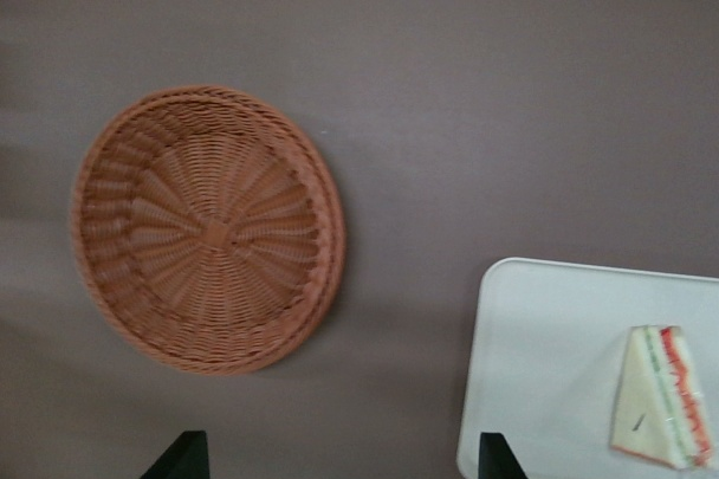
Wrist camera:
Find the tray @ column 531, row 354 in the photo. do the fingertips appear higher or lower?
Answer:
lower
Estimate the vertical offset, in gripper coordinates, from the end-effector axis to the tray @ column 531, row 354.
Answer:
down by 7.4 cm
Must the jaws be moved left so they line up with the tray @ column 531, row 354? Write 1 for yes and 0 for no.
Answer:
0
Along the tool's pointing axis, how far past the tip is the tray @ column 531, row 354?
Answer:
33.2 cm
